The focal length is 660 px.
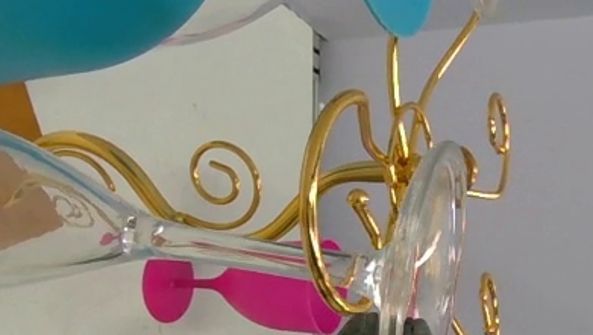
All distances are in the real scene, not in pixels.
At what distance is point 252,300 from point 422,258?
436 mm

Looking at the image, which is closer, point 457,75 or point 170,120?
point 170,120

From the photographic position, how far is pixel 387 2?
0.623 ft

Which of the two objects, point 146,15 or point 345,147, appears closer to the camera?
point 146,15

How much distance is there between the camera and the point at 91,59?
9.83 inches

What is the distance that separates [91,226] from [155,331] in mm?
463

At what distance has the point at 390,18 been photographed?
19.0 centimetres

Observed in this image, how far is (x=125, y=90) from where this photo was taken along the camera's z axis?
2.007ft

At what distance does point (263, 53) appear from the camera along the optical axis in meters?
0.831

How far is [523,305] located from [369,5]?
79.1 cm

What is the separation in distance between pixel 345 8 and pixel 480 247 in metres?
0.377

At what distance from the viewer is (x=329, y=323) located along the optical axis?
1.853 feet

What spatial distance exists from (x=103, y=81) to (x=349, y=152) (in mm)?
484

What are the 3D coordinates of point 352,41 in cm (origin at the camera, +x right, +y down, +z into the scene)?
(8.9, -18.8, 102.4)

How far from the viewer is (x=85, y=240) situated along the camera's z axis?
0.600 feet

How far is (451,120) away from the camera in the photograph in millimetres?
942

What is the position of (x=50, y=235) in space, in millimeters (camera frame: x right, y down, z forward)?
(-62, 18, 182)

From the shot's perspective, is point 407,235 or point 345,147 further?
point 345,147

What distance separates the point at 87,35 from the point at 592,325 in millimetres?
805

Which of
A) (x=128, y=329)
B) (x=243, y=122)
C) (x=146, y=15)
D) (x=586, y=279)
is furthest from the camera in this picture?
(x=586, y=279)

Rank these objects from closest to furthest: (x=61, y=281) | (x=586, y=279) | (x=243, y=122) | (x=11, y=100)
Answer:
(x=11, y=100), (x=61, y=281), (x=243, y=122), (x=586, y=279)

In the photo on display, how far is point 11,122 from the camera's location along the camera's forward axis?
478 millimetres

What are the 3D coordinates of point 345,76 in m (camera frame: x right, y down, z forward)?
(0.078, -0.136, 1.024)
